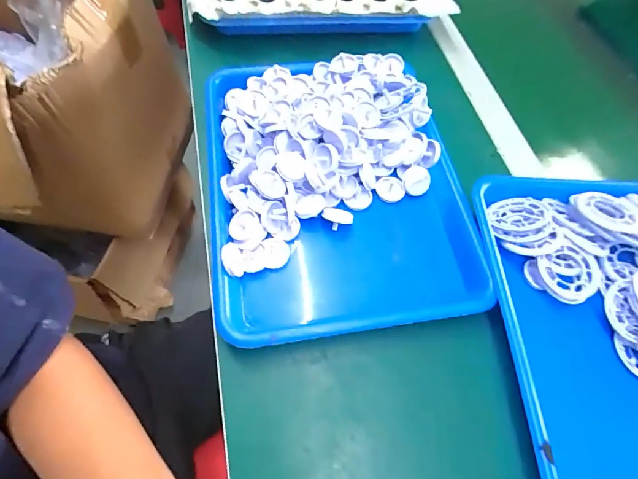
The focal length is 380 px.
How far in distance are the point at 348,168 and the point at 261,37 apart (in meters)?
0.269

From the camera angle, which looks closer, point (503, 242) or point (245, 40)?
point (503, 242)

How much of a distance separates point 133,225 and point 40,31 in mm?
380

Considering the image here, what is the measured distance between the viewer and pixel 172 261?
104.1 centimetres

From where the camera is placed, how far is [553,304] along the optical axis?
36.7 centimetres

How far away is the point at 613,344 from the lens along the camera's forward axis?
34.5 cm

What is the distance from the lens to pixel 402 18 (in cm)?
51.7

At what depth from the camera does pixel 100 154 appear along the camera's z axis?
57.4 cm

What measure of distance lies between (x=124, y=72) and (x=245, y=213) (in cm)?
35.1

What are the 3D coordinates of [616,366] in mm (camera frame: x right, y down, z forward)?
(268, 114, 341)

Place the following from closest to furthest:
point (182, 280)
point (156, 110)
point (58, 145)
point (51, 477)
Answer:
point (51, 477)
point (58, 145)
point (156, 110)
point (182, 280)

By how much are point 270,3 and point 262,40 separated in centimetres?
4.6

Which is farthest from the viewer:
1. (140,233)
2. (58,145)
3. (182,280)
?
(182,280)

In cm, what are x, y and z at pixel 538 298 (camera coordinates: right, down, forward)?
(21.5, 5.7, 37.1)

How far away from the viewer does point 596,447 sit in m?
0.319

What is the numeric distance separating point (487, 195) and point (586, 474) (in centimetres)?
26.0

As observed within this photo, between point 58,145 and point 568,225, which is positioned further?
point 58,145

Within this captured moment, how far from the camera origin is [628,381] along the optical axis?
1.096 feet

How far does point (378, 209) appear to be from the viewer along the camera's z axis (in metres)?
0.407

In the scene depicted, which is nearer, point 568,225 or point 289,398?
point 289,398

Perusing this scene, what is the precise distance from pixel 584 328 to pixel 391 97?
31.0 cm

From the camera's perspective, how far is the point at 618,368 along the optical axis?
34.0 cm

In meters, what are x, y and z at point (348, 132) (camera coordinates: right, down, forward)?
(0.031, -0.110, 0.393)
